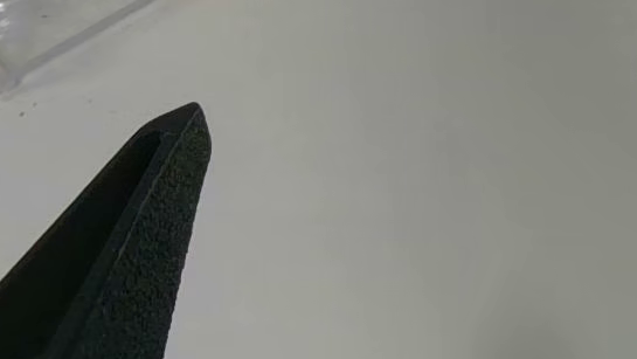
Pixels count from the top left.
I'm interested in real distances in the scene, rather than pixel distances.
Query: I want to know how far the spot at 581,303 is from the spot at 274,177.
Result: 12.5 cm
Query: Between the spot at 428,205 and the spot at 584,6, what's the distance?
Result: 13.2 cm
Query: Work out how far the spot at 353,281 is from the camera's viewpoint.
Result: 27.5 cm
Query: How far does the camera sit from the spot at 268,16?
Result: 33.9 cm
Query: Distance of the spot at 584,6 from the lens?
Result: 33.7 cm
